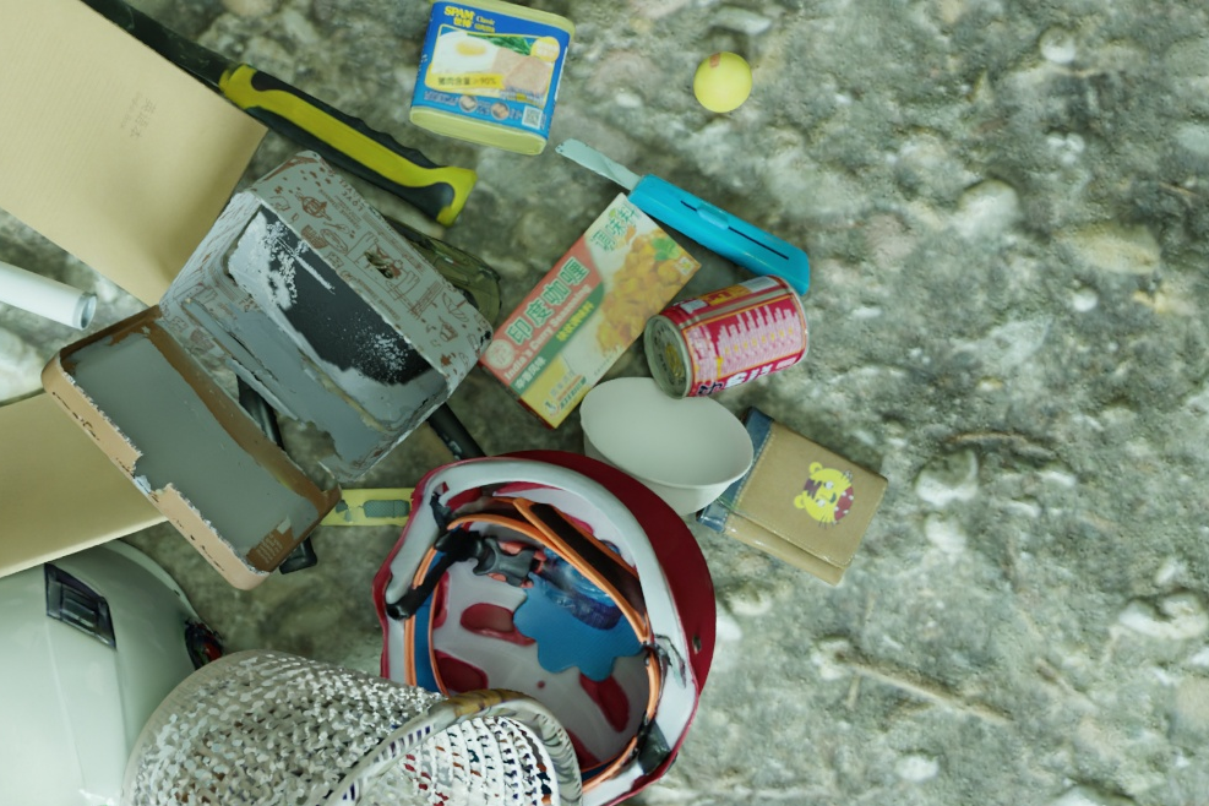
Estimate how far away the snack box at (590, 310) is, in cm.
78.7
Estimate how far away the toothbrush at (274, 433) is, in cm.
77.1
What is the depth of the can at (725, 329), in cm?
76.6
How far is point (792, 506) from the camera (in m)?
0.78
